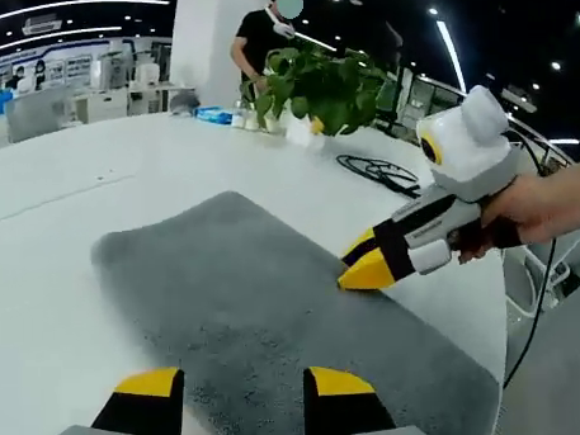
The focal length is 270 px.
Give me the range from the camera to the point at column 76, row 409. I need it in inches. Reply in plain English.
In camera coordinates, the point at column 76, row 409 has a depth of 4 inches.
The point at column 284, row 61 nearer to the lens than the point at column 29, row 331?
No
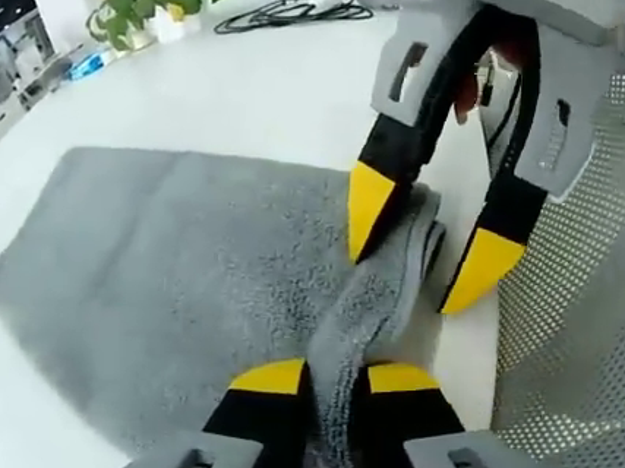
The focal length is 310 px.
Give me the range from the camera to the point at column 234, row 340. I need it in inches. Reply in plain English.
In camera coordinates, the point at column 234, row 340 has a depth of 5 inches.
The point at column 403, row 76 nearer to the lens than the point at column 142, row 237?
Yes
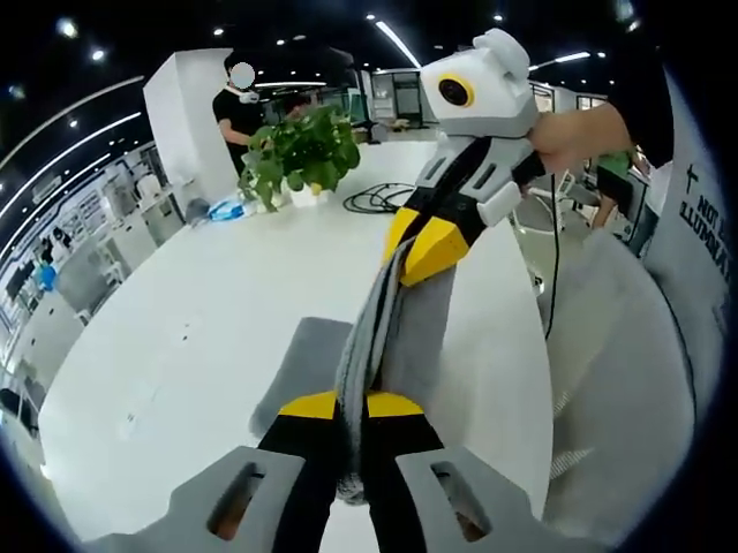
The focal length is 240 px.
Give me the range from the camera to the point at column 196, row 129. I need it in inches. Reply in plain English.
In camera coordinates, the point at column 196, row 129 has a depth of 81 inches.
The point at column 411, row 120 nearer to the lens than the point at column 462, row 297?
No
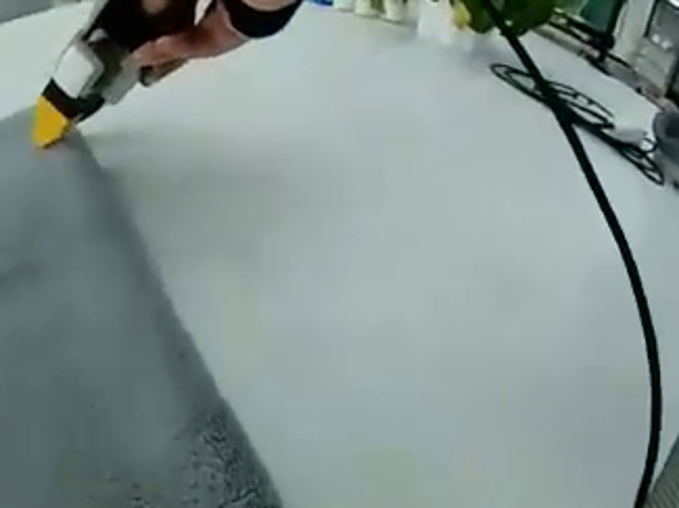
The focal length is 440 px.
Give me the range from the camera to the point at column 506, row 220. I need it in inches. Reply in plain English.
In camera coordinates, the point at column 506, row 220 has a depth of 11 inches.
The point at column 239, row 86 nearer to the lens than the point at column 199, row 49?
No
